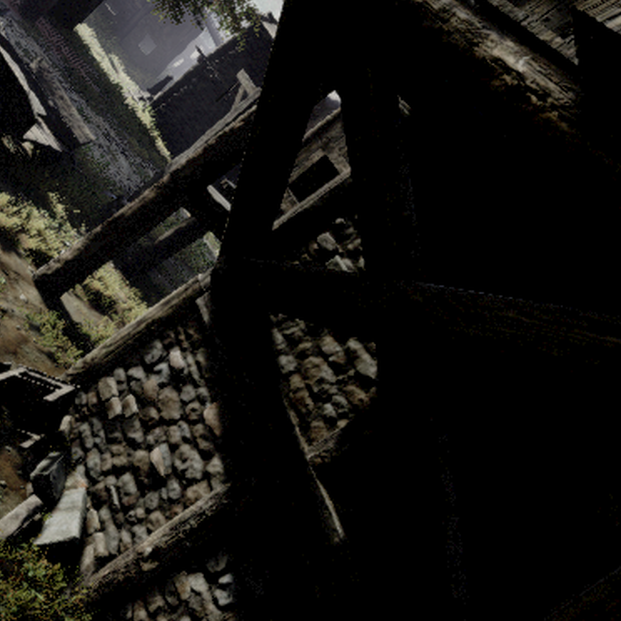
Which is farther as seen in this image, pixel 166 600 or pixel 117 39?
pixel 117 39

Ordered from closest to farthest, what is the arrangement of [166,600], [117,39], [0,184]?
1. [166,600]
2. [0,184]
3. [117,39]

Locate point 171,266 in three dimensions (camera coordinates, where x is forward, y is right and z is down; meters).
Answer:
(14.98, -3.53, -0.99)

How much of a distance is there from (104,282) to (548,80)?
9299 mm

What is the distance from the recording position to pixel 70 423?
6.21m

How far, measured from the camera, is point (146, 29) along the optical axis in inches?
1454

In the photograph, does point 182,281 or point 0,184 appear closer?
point 0,184

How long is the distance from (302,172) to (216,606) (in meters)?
8.01

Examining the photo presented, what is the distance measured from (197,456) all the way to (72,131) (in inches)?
320

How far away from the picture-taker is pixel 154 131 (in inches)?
1015

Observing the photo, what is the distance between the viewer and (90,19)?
34.1m

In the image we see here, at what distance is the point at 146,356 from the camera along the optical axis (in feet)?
20.2

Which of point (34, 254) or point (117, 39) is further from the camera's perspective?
point (117, 39)

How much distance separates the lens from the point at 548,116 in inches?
86.6

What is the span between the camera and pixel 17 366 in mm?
5953

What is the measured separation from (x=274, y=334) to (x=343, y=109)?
223 centimetres

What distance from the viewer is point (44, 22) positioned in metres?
21.9

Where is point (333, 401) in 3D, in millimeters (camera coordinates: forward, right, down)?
(4737, 224, 849)

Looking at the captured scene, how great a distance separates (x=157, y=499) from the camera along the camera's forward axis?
16.9ft

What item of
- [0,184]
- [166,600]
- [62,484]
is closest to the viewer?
[166,600]

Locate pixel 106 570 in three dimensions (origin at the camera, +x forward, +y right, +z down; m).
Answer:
(4.91, -1.86, 2.42)

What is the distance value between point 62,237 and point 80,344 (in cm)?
299

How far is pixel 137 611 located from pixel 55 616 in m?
0.65
